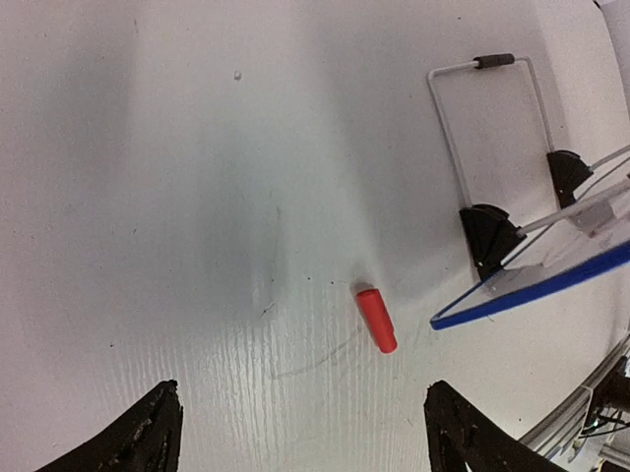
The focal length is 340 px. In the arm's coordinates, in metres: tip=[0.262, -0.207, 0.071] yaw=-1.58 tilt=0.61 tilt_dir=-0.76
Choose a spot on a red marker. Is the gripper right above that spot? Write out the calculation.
Red marker: pixel (370, 300)
Spot straight below the gripper: (244, 331)
Error right in the picture ≈ 0.071 m
Error up in the picture ≈ 0.011 m
Picture right, in the arm's axes = (cos(yaw), sin(yaw)) = (cos(-1.58), sin(-1.58)) = (-0.009, -1.000)
Picture up, in the arm's axes = (-sin(yaw), cos(yaw)) = (1.000, -0.009)
Move = error right × picture right + error up × picture up = 0.071 × (-0.009, -1.000) + 0.011 × (1.000, -0.009) = (0.010, -0.071) m
Goal = tip + move = (0.262, -0.207) + (0.010, -0.071) = (0.272, -0.278) m
Distance to move = √(0.010² + (-0.071)²) = 0.072 m
Lined up (within 0.02 m)? 0.072 ≥ 0.02, so no
